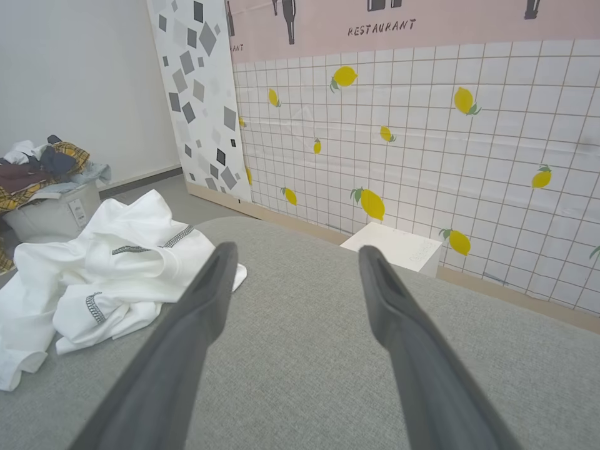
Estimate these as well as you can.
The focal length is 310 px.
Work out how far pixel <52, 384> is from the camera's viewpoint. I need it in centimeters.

26.0

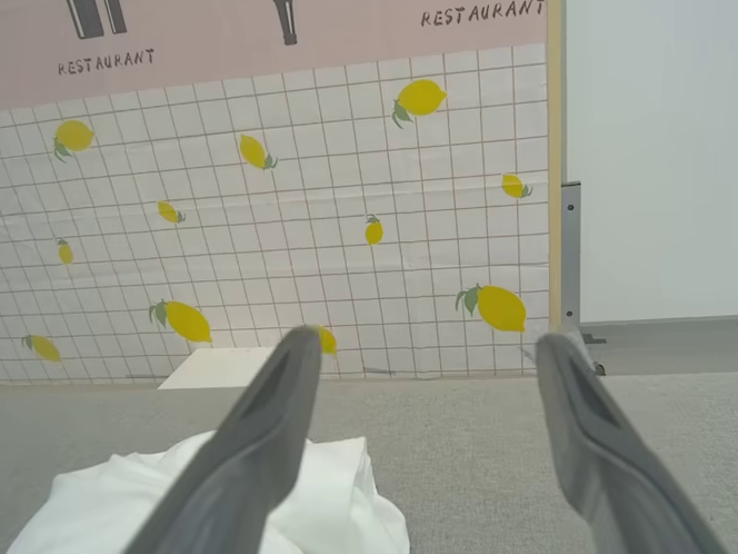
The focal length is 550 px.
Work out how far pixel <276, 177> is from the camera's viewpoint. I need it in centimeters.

92.7

